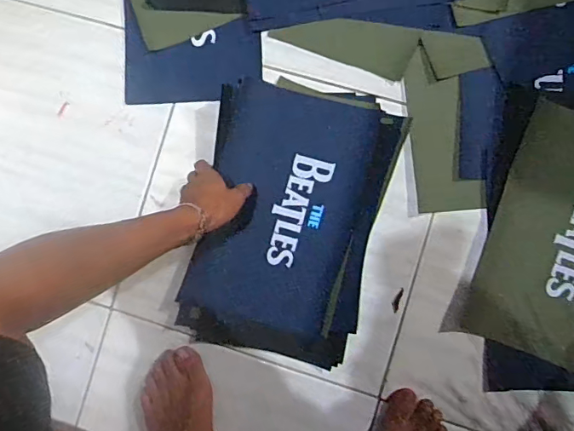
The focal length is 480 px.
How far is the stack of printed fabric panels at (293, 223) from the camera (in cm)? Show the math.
Opposite edges: (317, 97), (256, 349)
Actual size ≈ 36.1 cm
Size in the image = √((317 − 256)² + (349 − 97)²) = 259 px
Distance = focal length × actual size ÷ size in the image = 480 × 36.1 ÷ 259 = 66.9 cm
